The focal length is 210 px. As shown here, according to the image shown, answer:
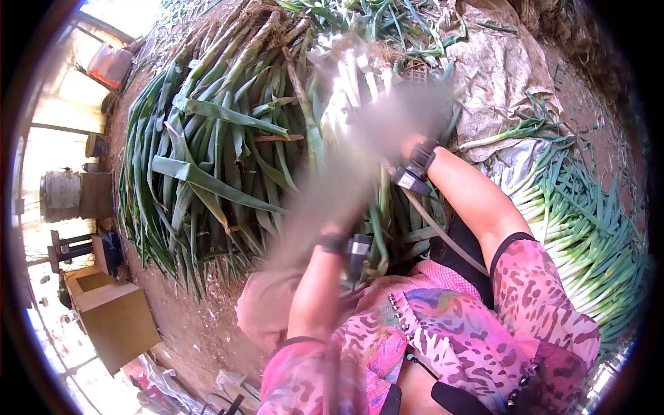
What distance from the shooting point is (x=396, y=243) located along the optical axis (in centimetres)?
59.4

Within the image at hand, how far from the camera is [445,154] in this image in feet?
0.959

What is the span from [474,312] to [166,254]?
69.6 centimetres

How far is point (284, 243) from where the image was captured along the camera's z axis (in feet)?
1.980

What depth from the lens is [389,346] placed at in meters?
0.206

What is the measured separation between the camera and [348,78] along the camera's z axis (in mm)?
530

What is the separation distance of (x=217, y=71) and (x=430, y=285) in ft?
2.551

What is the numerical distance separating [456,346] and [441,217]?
0.408 meters

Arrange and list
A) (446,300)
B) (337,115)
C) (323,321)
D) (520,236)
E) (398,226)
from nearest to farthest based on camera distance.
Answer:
(520,236)
(446,300)
(323,321)
(337,115)
(398,226)

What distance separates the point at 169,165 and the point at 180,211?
0.115 metres

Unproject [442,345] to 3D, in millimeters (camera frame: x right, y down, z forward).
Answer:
(119, 152, 180)

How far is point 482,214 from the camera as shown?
25.3 cm

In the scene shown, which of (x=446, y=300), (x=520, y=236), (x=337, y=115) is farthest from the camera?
(x=337, y=115)

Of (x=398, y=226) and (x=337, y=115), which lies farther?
(x=398, y=226)

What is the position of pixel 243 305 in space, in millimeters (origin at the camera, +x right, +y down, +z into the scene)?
(-194, 201, 381)

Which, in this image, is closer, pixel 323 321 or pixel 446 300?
pixel 446 300

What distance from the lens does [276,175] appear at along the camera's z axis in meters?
0.524

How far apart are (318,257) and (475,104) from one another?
3.111 ft

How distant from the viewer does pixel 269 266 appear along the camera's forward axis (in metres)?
0.641

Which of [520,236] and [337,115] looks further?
[337,115]

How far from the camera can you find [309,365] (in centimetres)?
20.6

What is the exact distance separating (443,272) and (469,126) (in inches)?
27.33

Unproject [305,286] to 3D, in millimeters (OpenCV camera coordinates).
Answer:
(-52, 131, 342)
